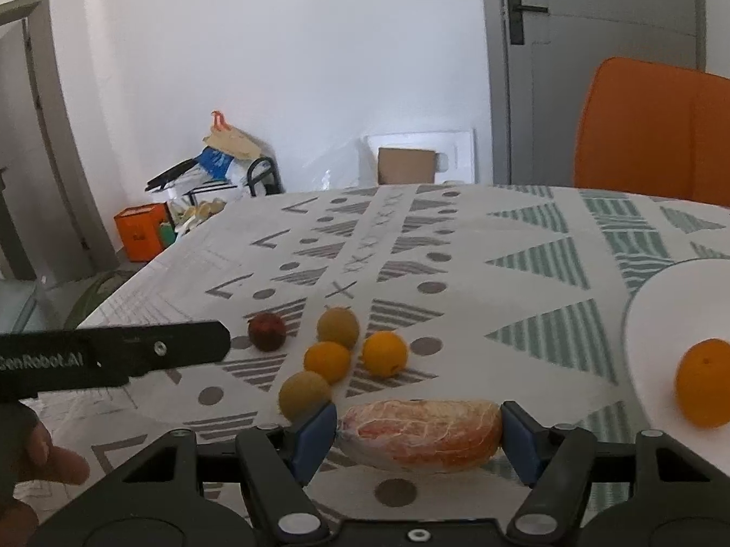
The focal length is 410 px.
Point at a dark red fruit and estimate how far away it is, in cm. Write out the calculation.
Location: (267, 331)
Endpoints: (267, 312), (267, 351)
Size in pixels = 351 − 312 = 39 px
Real size ≈ 2.5 cm
Depth = focal length × real size ÷ size in pixels = 410 × 2.5 ÷ 39 = 26.3 cm
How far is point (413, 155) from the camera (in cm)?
157.0
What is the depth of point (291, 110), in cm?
158.1
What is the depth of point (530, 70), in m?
1.297
